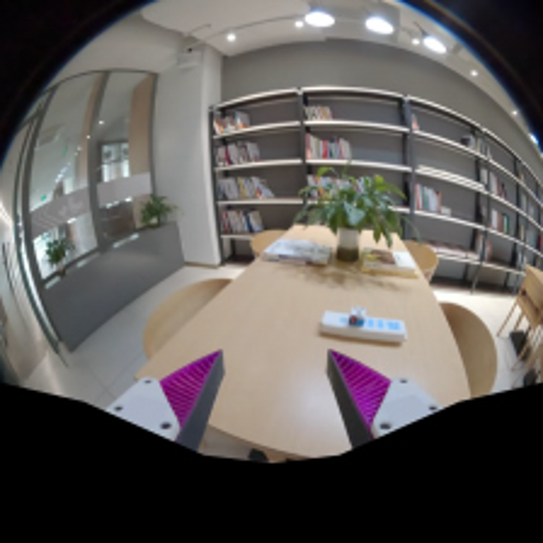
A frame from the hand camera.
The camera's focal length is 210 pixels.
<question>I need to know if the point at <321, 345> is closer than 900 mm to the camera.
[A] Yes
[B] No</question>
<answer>[A] Yes</answer>
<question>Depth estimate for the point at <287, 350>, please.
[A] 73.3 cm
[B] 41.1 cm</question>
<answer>[B] 41.1 cm</answer>
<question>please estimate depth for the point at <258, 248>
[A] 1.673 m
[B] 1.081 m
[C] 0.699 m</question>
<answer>[B] 1.081 m</answer>
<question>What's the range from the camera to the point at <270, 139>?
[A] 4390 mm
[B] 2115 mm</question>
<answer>[B] 2115 mm</answer>
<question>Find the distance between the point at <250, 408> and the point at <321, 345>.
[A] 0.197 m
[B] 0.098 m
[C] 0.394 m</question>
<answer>[A] 0.197 m</answer>
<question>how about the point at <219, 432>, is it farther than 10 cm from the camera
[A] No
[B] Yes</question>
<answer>[B] Yes</answer>
